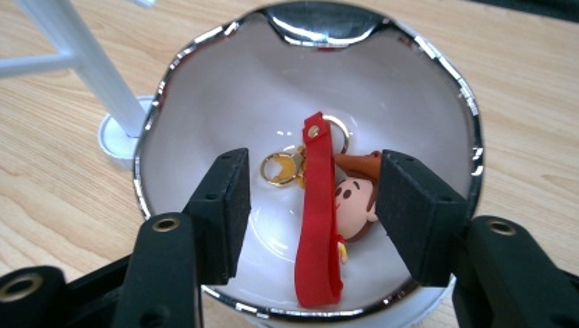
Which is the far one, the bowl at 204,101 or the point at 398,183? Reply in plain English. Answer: In this photo, of the bowl at 204,101 and the point at 398,183, the more distant one is the bowl at 204,101.
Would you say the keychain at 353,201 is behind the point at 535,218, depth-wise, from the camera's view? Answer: No
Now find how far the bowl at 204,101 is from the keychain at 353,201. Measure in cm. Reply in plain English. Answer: A string stretched from the keychain at 353,201 to the bowl at 204,101 would measure 8.8 centimetres.
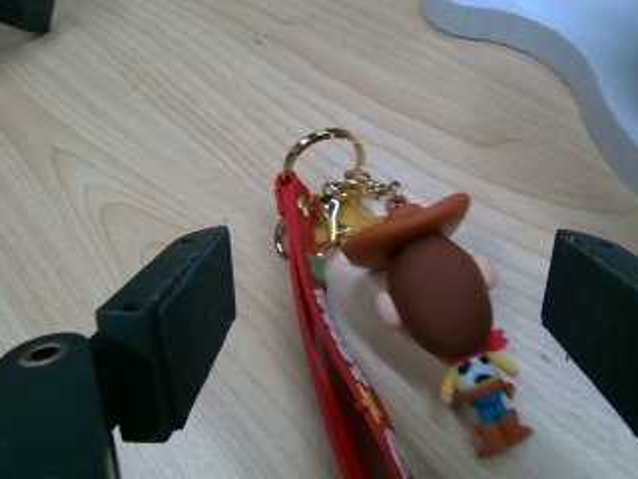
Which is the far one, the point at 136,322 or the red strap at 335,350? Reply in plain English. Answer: In this photo, of the point at 136,322 and the red strap at 335,350, the more distant one is the red strap at 335,350.
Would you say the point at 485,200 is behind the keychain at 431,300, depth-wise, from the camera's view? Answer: Yes
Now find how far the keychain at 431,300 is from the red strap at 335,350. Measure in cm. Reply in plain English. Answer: A string stretched from the red strap at 335,350 to the keychain at 431,300 would measure 3.0 centimetres.
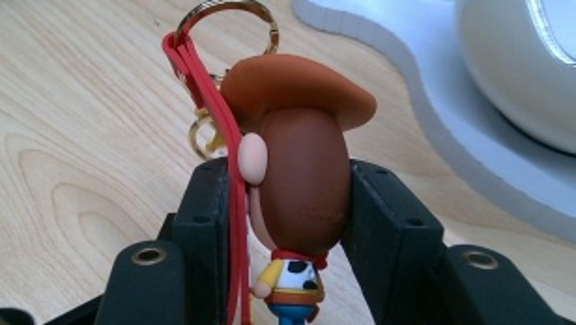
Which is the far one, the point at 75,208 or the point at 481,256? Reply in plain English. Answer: In this photo, of the point at 75,208 and the point at 481,256, the more distant one is the point at 75,208.
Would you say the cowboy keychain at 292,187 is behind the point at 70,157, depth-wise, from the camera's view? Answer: No
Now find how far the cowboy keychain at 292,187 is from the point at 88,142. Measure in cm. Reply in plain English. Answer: A string stretched from the point at 88,142 to the cowboy keychain at 292,187 would measure 14.1 centimetres.
